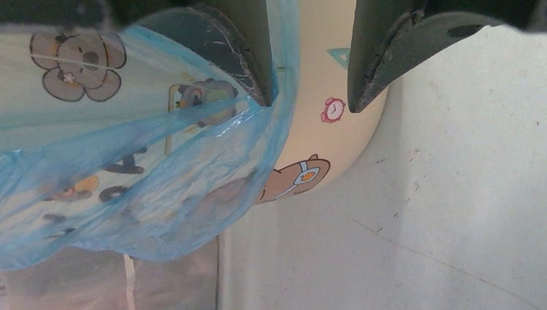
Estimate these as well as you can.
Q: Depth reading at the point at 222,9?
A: About 6.2 cm.
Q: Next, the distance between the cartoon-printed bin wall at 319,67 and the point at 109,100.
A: My estimate is 10.0 cm.
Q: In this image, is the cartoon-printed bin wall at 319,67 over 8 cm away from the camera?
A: yes
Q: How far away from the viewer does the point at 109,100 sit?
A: Looks like 14.6 cm.
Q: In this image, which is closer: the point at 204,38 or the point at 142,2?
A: I'd say the point at 142,2.
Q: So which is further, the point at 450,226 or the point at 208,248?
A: It's the point at 208,248.
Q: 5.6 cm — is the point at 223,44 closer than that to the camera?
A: no
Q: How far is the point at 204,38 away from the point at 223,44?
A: My estimate is 0.5 cm.
